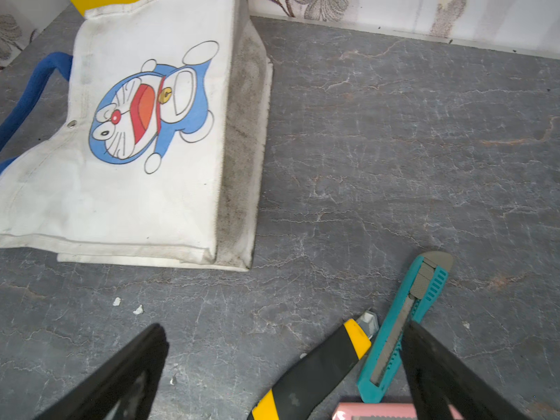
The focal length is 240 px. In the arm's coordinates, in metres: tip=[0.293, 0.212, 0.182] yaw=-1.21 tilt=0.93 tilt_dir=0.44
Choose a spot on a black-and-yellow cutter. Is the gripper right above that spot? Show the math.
Black-and-yellow cutter: pixel (316, 367)
Going straight down, the gripper lands at: (297, 334)
Error right in the image ≈ 0.018 m
Error up in the image ≈ -0.027 m
Image right, in the arm's axes = (cos(yaw), sin(yaw)) = (cos(-1.21), sin(-1.21)) = (0.353, -0.936)
Image up, in the arm's axes = (-sin(yaw), cos(yaw)) = (0.936, 0.353)
Move = error right · image right + error up · image up = 0.018 · (0.353, -0.936) + (-0.027) · (0.936, 0.353) = (-0.019, -0.026) m
New position = tip + move = (0.293, 0.212) + (-0.019, -0.026) = (0.274, 0.186) m
Distance to move = √((-0.019)² + (-0.026)²) = 0.032 m
Lined up (within 0.02 m)? 0.032 ≥ 0.02, so no
